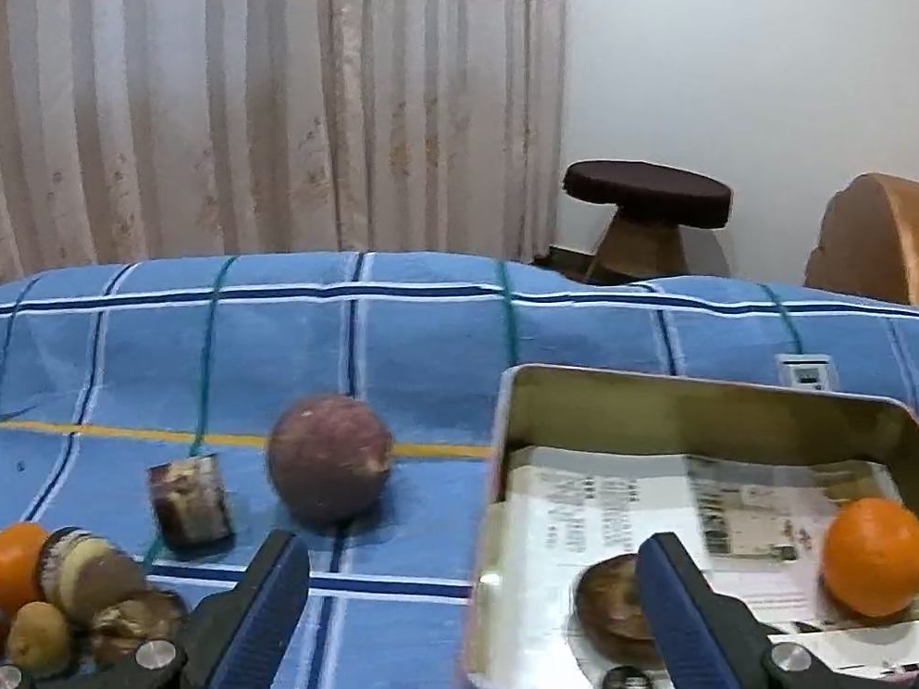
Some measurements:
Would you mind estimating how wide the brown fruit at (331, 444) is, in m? 0.047 metres
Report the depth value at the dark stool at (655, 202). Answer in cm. 172.9 centimetres
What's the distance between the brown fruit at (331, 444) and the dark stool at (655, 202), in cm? 178.3 centimetres
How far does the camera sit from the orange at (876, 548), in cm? 16.0 centimetres
